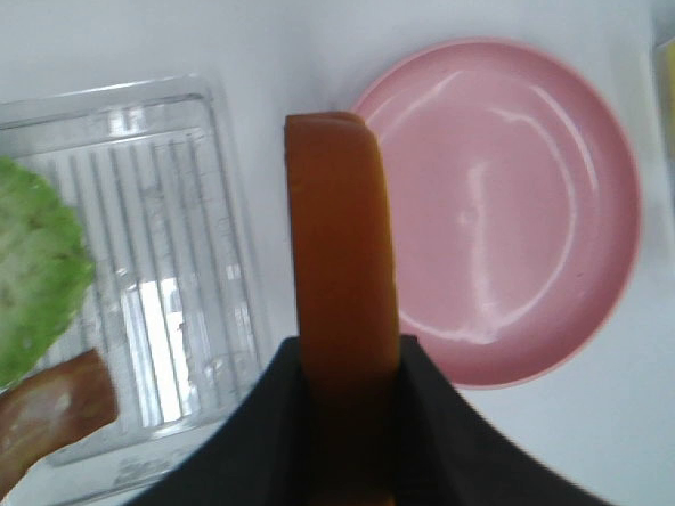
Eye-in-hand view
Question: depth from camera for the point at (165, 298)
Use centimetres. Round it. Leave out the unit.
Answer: 34

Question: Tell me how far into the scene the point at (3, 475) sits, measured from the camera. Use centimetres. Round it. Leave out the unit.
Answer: 28

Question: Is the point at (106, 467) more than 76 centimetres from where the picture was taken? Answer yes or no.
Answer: no

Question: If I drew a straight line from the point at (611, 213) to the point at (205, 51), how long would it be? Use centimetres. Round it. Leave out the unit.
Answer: 28

